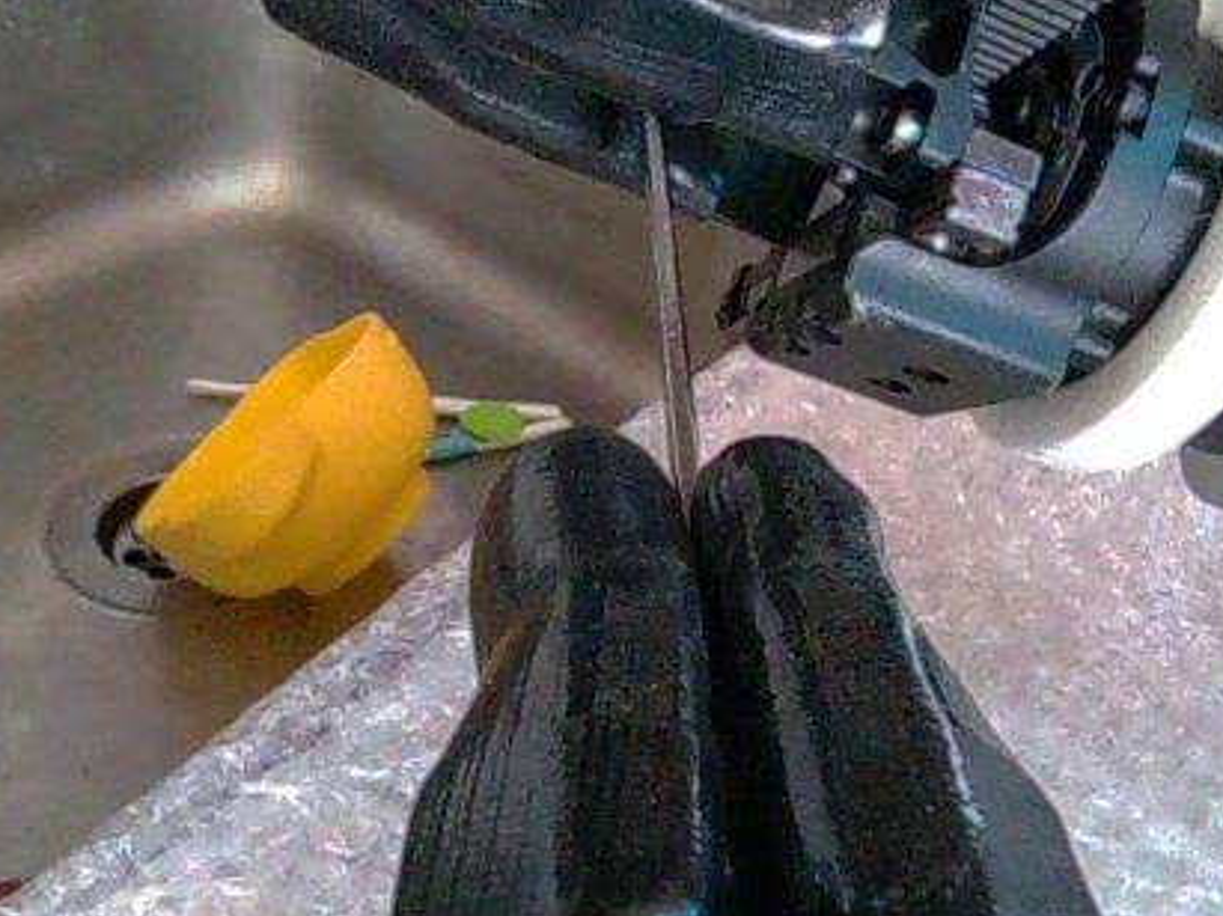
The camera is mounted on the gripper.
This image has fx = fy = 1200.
What's the camera's distance to the yellow cup seen at <299, 453> (inches)?
Answer:
14.8 in from the camera.
Does a 2.9 in opening suffice to grasp the yellow cup seen at <299, 453> across its width?
Answer:
Nope
